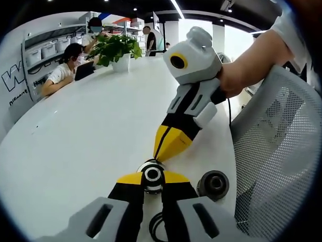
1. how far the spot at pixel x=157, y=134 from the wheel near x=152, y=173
5.6cm
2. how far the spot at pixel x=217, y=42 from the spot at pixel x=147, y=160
527.7cm
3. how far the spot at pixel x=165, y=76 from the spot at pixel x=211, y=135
41.3cm
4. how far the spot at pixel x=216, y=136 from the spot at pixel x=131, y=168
16.4cm
